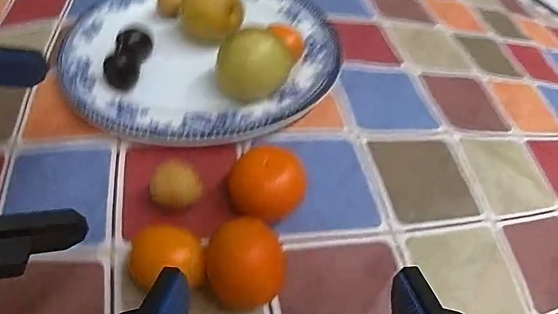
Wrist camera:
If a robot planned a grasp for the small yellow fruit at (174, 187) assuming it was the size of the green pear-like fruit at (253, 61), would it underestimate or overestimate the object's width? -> Overestimate
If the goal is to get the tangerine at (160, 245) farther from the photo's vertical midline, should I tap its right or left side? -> Right
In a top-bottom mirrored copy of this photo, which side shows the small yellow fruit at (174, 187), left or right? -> Left
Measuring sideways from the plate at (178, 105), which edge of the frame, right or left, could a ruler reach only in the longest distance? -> Right
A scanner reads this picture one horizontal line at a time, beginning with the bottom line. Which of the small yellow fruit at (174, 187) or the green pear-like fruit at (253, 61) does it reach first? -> The small yellow fruit
